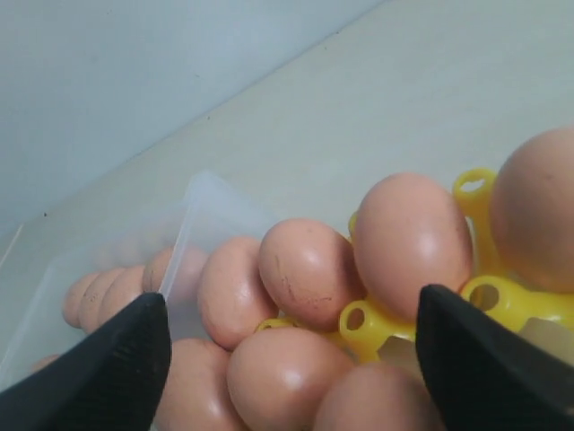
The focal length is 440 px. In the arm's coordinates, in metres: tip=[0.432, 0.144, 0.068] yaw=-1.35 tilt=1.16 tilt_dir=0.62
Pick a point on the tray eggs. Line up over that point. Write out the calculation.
Tray eggs: at (310, 268)
Going straight down, the gripper lands at: (447, 396)
Gap right in the image ~ -0.022 m
Gap up in the image ~ 0.040 m
Image right, in the arm's axes = (cos(yaw), sin(yaw)) = (cos(-1.35), sin(-1.35)) = (0.219, -0.976)
Image up, in the arm's axes = (-sin(yaw), cos(yaw)) = (0.976, 0.219)
Move = gap right * image right + gap up * image up = -0.022 * (0.219, -0.976) + 0.040 * (0.976, 0.219) = (0.034, 0.030) m
New position = tip + move = (0.432, 0.144) + (0.034, 0.030) = (0.466, 0.174) m
Length of the move = sqrt(0.034**2 + 0.030**2) = 0.045 m
Lined up already (within 0.02 m)? 0.045 >= 0.02, so no
